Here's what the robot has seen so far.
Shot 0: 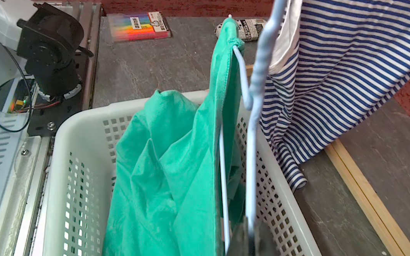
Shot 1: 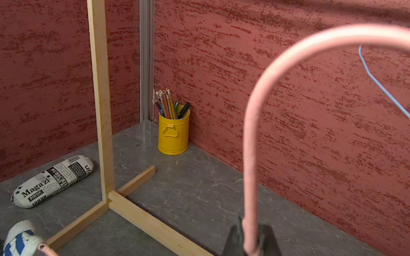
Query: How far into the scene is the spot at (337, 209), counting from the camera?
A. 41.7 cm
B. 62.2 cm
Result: B. 62.2 cm
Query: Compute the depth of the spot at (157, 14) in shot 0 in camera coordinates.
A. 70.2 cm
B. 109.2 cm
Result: A. 70.2 cm
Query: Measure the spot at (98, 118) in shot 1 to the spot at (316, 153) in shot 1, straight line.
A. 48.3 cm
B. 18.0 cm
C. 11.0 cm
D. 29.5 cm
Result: A. 48.3 cm
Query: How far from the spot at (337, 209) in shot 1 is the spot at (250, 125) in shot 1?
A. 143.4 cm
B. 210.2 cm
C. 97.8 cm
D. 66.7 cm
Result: D. 66.7 cm
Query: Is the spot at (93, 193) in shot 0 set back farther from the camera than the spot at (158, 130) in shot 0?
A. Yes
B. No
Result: A. Yes
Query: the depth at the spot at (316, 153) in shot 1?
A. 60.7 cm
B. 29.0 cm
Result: A. 60.7 cm
